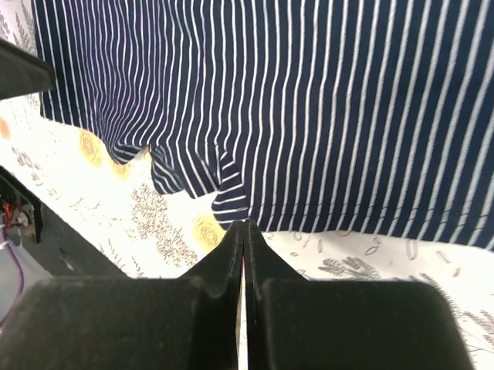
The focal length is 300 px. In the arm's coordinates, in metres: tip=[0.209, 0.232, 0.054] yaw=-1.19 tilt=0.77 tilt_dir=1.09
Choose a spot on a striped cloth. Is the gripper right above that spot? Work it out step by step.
Striped cloth: at (332, 115)
Going straight down, the gripper lands at: (276, 206)
Gap right in the picture ≈ 0.027 m
Gap up in the picture ≈ 0.053 m
Picture right, in the arm's axes = (cos(yaw), sin(yaw)) = (cos(-1.19), sin(-1.19)) = (0.372, -0.928)
Picture up, in the arm's axes = (-sin(yaw), cos(yaw)) = (0.928, 0.372)
Move = gap right × picture right + gap up × picture up = 0.027 × (0.372, -0.928) + 0.053 × (0.928, 0.372) = (0.059, -0.005) m
Target = tip + move = (0.209, 0.232) + (0.059, -0.005) = (0.268, 0.227) m
Distance to move = √(0.059² + (-0.005)²) = 0.059 m
Lined up (within 0.02 m)? 0.059 ≥ 0.02, so no
